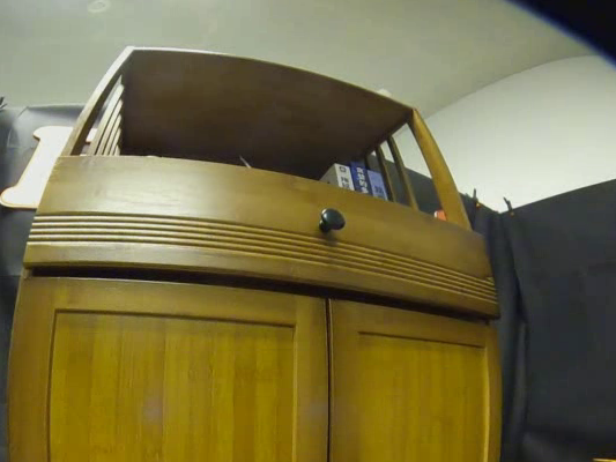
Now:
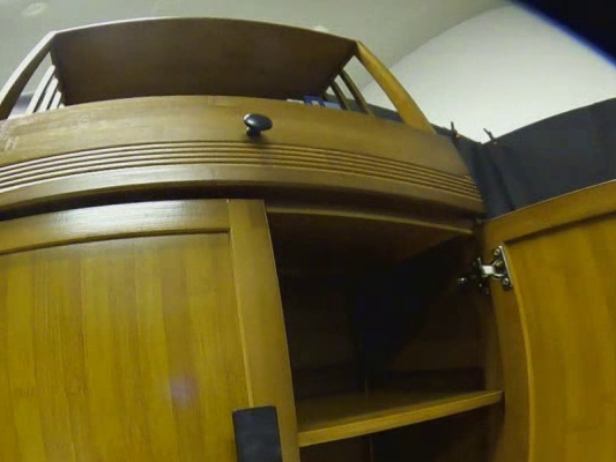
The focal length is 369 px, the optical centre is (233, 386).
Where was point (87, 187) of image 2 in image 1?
[176, 262]
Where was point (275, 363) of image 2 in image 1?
[317, 445]
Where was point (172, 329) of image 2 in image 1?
[240, 408]
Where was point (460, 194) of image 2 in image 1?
[482, 298]
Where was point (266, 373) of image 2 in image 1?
[308, 453]
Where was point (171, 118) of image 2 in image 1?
[254, 197]
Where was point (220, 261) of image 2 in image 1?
[284, 354]
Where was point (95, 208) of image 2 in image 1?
[180, 283]
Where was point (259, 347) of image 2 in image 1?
[306, 428]
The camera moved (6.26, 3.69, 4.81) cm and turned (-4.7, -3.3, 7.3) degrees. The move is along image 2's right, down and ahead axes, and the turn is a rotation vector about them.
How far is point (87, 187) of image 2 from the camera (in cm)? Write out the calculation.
Same point in image 1: (176, 262)
Lens distortion: too large to triangulate
Estimated depth ≈ 21.3 cm
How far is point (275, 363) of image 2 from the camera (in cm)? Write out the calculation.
Same point in image 1: (317, 445)
Lens distortion: too large to triangulate
Estimated depth ≈ 25.1 cm
